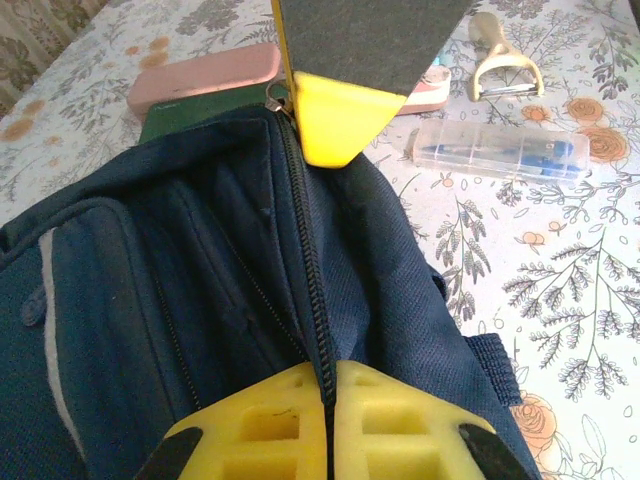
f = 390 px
viewer distance to the flat dark book located at (165, 122): 373mm.
the point at (435, 18) camera distance: 104mm.
the flat dark book located at (165, 122) / the point at (416, 380) distance: 356mm.
dist the point at (355, 366) to the point at (321, 373): 10mm.
the point at (9, 145) camera range: 448mm.
the pink case located at (205, 78) camera distance: 395mm.
the peeler located at (503, 62) depth estimate: 348mm.
